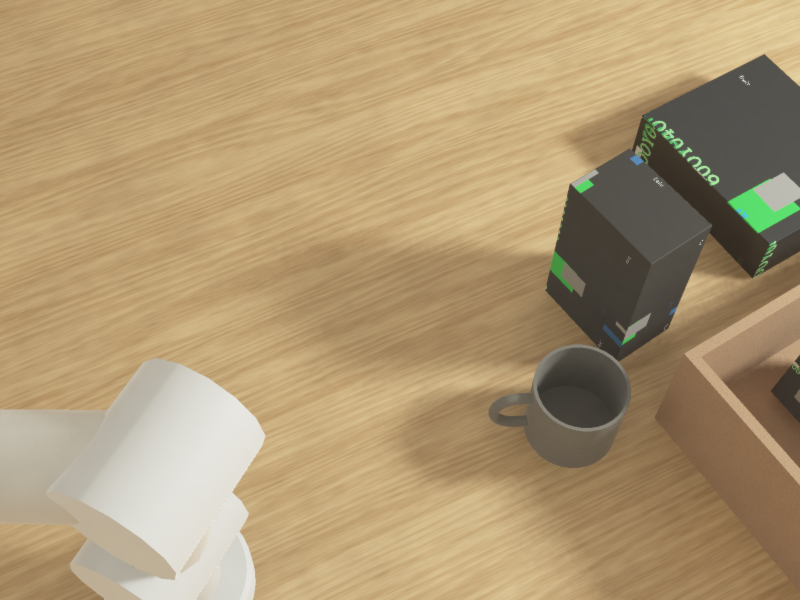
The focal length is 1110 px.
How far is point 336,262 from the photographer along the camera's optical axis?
1110 millimetres

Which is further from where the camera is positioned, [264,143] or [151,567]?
[264,143]

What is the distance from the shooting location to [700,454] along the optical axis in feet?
3.206

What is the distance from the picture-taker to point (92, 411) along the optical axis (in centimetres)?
69.0

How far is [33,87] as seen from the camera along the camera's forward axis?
1.230 metres

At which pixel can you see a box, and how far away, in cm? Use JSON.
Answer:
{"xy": [624, 254], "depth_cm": 93.4}

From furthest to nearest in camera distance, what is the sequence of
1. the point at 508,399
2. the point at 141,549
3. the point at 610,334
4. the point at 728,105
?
the point at 728,105, the point at 610,334, the point at 508,399, the point at 141,549

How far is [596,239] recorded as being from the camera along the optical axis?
0.961 meters

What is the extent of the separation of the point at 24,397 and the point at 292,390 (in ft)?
0.813

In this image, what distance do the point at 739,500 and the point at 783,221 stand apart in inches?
11.28

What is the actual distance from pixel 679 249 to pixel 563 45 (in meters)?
0.436

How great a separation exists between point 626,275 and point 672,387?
0.108m

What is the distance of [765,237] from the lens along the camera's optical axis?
1061 mm

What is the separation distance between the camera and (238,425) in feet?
2.207

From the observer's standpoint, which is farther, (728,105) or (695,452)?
(728,105)

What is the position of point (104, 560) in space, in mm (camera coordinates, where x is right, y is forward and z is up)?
(-209, 784, -185)

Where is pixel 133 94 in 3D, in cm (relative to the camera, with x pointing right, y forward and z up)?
(-29.6, 122.7, 22.8)

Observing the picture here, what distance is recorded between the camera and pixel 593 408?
40.24 inches
